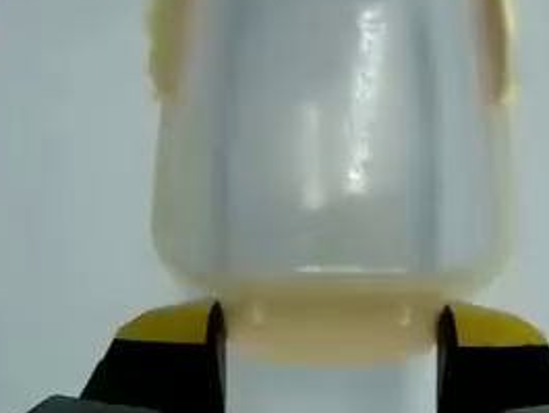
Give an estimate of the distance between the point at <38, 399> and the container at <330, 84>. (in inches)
9 in
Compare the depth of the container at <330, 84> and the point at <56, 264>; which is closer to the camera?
The container at <330, 84>
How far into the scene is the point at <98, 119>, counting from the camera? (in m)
0.22 m
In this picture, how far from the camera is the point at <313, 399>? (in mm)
205 mm
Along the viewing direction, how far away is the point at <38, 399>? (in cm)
21 cm
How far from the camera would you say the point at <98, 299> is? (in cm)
21 cm
